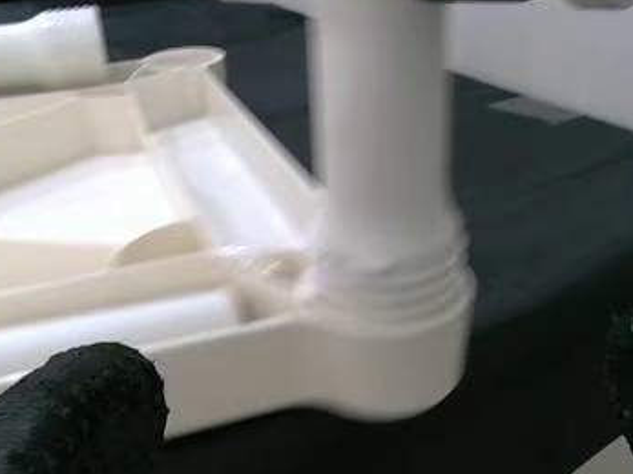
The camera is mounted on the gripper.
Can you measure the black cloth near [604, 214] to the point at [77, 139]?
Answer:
29.8cm.
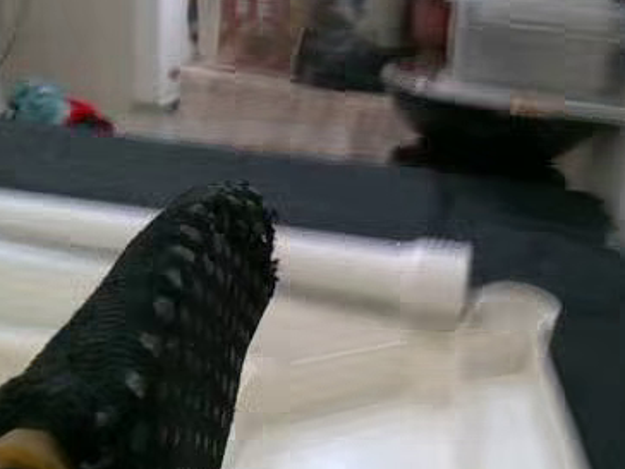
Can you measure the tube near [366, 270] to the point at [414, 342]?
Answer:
5.5cm.
